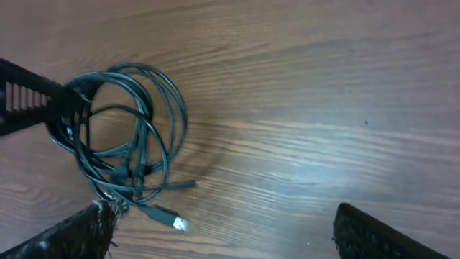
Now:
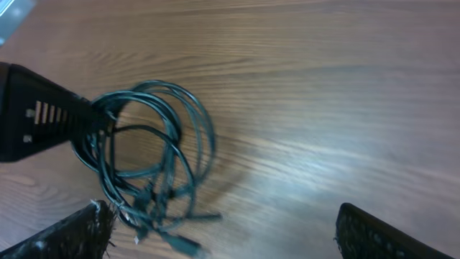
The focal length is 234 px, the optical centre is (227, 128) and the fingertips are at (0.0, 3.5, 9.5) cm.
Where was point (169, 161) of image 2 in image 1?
[142, 137]
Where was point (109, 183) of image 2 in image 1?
[86, 162]
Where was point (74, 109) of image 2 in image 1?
[44, 90]
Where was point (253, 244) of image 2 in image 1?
[239, 224]
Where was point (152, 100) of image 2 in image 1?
[121, 78]
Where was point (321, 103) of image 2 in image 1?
[296, 81]
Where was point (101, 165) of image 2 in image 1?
[77, 146]
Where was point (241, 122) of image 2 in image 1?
[220, 107]
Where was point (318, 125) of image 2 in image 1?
[294, 102]
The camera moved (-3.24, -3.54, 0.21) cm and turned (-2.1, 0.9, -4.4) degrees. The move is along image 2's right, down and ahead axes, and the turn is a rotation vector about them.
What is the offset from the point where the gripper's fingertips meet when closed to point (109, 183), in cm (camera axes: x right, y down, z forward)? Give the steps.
Match in image 1: (86, 162)
Lens distortion: small
With the camera's turn undone = (86, 162) rotated by (2.1, -0.9, 4.4) degrees = (80, 142)
Shift in y = 142 − 183 = -41 px
Pixels from centre = 142 − 128 = 14 px
Depth = (focal length × move down − pixels from centre × move ahead) / shift = (234 × (-3.54) − 14 × 0.21) / (-41) = (-828.36 − 2.94) / (-41) = -831.3 / (-41) = 20.3 cm
Right of the camera = (x − centre x) × depth / focal length = (109 − 227) × 20.3 / 234 = -10.2 cm
Down from the camera = (y − centre y) × depth / focal length = (183 − 128) × 20.3 / 234 = 4.8 cm
From the fingertips = (right, down, depth) − fingertips = (-10.2, 4.8, 20.3) − (0.0, 3.5, 9.5) = (-10.2, 1.3, 10.8) cm
Would the fingertips close on that exact spot? no
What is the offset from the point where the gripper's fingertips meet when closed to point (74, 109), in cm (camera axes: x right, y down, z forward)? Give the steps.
Match in image 1: (44, 90)
Lens distortion: small
With the camera's turn undone = (44, 90) rotated by (2.1, -0.9, 4.4) degrees = (40, 66)
Shift in y = 66 − 109 = -43 px
Pixels from centre = 66 − 128 = -62 px
Depth = (focal length × move down − pixels from centre × move ahead) / shift = (234 × (-3.54) − (-62) × 0.21) / (-43) = (-828.36 − (-13.02)) / (-43) = -815.34 / (-43) = 19.0 cm
Right of the camera ≈ -12.6 cm
Down from the camera ≈ -1.5 cm
From the fingertips = (right, down, depth) − fingertips = (-12.6, -1.5, 19.0) − (0.0, 3.5, 9.5) = (-12.6, -5.0, 9.5) cm
Would the fingertips close on that exact spot? no
